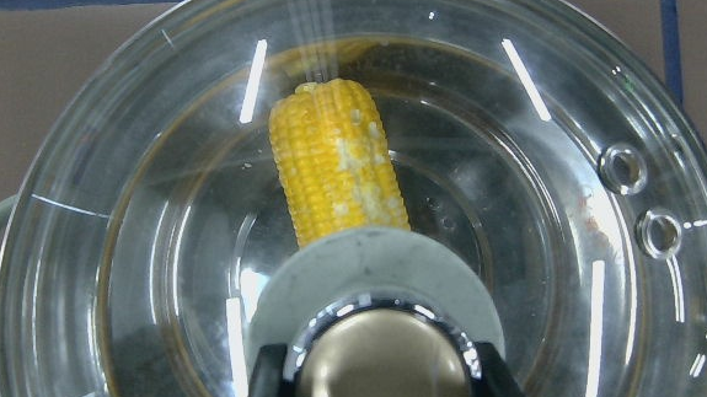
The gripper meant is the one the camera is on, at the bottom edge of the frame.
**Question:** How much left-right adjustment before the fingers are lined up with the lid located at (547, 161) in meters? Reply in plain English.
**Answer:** Probably 0.078 m right.

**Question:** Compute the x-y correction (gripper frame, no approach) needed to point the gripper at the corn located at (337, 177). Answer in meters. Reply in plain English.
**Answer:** You'd move 0.011 m left and 0.047 m up.

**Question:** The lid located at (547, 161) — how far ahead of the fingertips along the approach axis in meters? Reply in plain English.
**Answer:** 0.086 m in the pointing direction.

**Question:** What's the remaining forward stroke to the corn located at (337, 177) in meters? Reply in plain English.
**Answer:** It's 0.084 m.

